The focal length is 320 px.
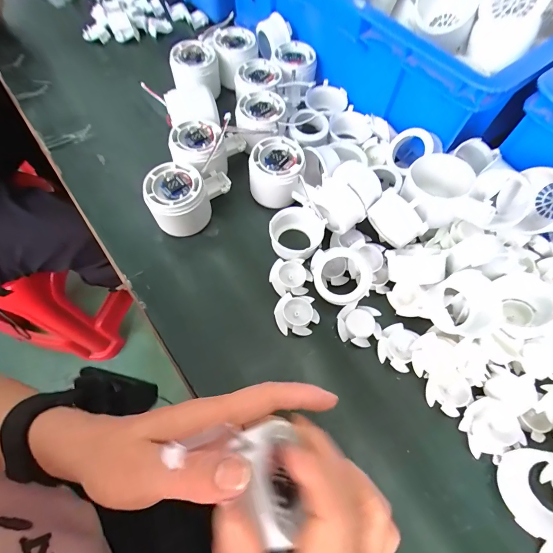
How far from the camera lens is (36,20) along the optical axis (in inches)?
19.27

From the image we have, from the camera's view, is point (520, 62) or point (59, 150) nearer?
point (520, 62)

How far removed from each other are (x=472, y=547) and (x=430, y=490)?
42 mm

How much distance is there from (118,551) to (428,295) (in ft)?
1.334

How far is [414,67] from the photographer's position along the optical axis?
322 millimetres

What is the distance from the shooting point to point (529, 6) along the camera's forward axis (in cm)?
29.9

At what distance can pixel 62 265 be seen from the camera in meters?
0.574

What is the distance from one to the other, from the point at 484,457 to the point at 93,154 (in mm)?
501

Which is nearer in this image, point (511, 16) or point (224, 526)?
point (224, 526)

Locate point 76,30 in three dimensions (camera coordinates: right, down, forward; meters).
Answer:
(-0.291, -0.359, 0.462)

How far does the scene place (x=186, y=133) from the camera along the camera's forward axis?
1.100 feet

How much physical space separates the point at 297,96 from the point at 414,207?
22.9cm

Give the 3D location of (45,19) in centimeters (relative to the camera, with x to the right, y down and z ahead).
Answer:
(-35.0, -38.9, 48.0)

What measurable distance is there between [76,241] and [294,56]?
442mm

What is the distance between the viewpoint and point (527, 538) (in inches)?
9.28

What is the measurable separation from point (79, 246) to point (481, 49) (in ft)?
2.033

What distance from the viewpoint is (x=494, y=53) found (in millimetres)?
334

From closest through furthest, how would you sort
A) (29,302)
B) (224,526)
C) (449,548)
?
(224,526), (449,548), (29,302)

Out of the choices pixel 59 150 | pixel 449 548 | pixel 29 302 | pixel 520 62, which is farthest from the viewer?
pixel 29 302

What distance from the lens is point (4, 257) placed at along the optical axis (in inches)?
20.71

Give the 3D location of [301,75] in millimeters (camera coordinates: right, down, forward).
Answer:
(32, -253, 401)

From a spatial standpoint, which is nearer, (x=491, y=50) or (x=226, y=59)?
(x=491, y=50)

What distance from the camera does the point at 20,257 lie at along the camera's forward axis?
0.535m
